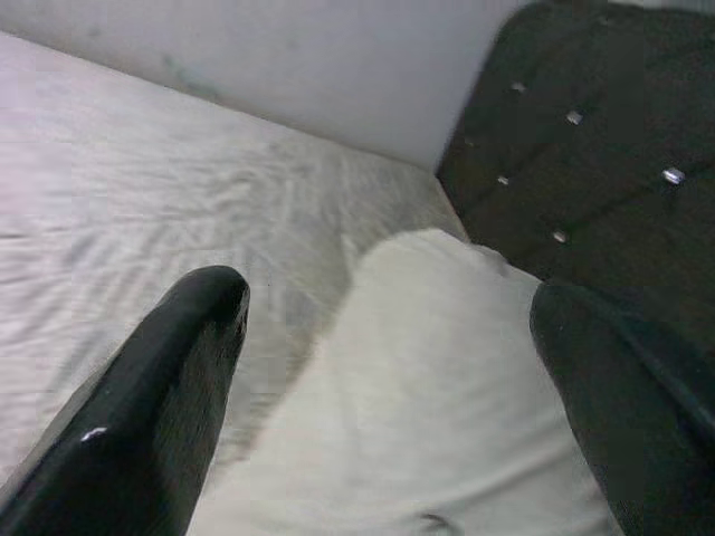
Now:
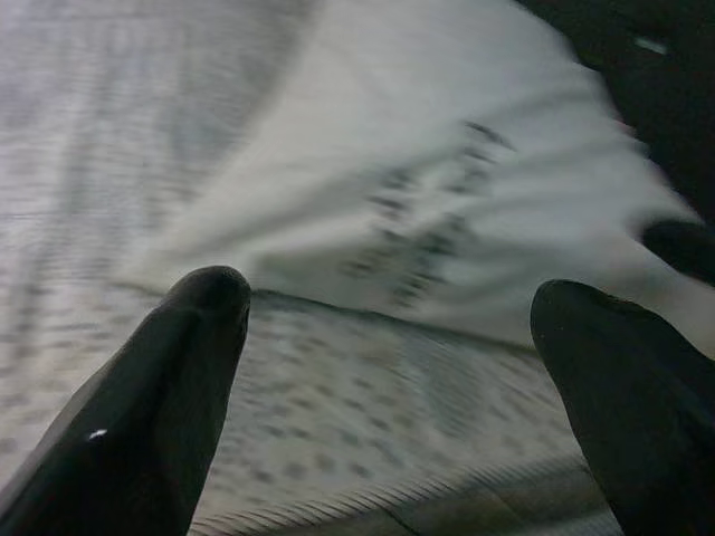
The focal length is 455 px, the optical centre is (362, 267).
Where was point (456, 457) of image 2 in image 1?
out of view
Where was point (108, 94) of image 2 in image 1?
hidden
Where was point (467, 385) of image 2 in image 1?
out of view
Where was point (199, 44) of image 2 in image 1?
[261, 278]
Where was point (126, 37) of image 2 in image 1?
hidden
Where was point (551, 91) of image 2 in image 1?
[512, 470]
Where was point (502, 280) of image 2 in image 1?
out of view
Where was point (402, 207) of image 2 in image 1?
out of view
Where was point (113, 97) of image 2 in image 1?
hidden
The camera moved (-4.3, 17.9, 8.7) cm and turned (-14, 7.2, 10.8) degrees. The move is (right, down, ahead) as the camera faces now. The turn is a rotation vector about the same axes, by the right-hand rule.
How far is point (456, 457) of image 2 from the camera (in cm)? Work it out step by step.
In image 1: out of view, so can't triangulate
Depth ≈ 27.4 cm
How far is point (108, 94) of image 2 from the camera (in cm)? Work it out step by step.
In image 1: hidden, so can't triangulate
Depth ≈ 44.9 cm
